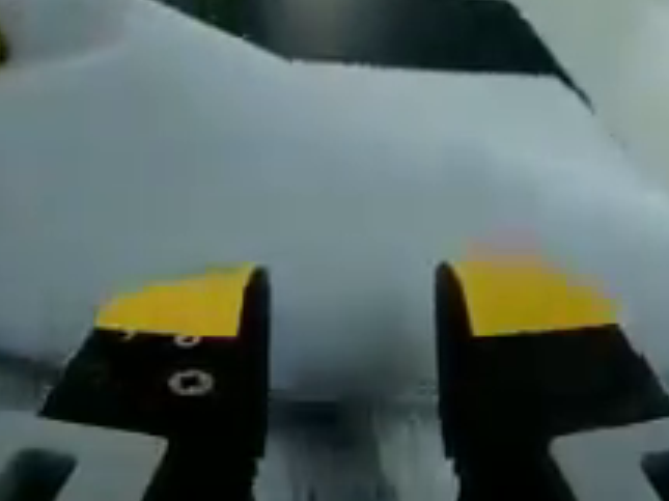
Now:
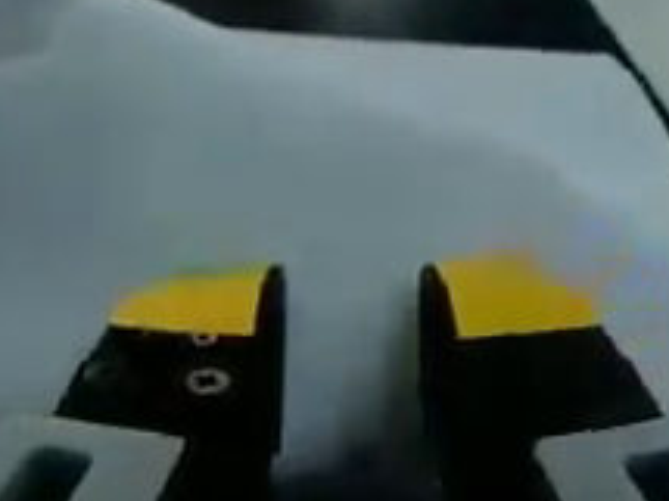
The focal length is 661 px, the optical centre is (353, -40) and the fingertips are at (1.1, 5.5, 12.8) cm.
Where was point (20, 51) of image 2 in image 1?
[76, 56]
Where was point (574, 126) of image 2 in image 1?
[530, 136]
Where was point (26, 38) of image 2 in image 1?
[82, 46]
